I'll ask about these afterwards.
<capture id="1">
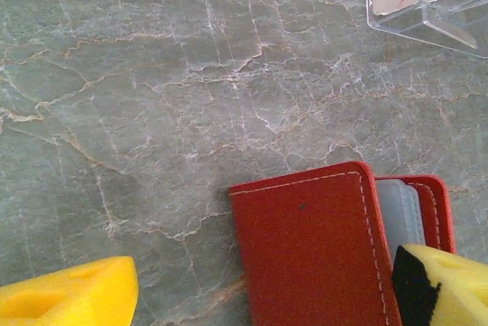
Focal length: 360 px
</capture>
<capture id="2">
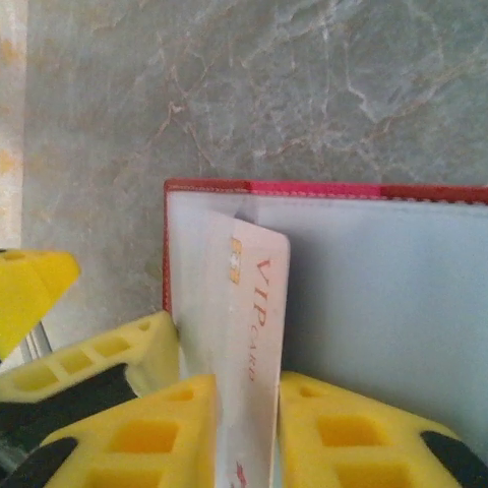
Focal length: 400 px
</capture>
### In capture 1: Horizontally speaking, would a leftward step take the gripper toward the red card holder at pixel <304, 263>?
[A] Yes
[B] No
[B] No

